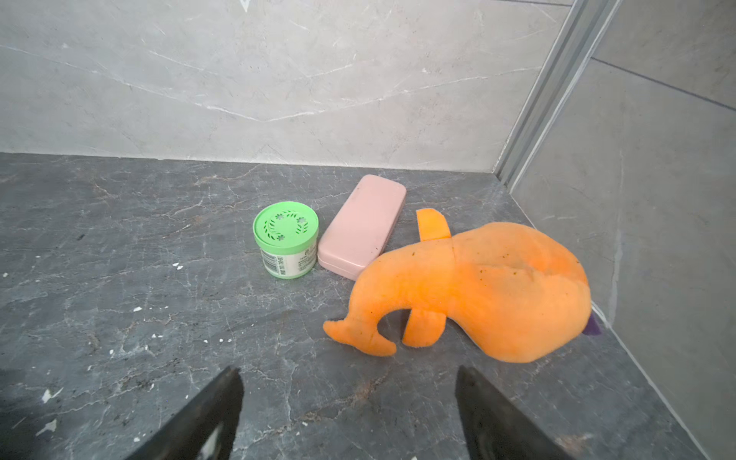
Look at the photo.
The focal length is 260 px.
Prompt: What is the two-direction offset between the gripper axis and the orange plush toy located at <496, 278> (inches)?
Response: 4.6 inches right; 1.6 inches down.

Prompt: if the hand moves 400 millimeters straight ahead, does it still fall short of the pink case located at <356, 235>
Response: No.

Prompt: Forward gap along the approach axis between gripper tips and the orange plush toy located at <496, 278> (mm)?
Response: 111 millimeters.

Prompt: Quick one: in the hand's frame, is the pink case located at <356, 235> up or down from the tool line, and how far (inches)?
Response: 1.9 inches down.

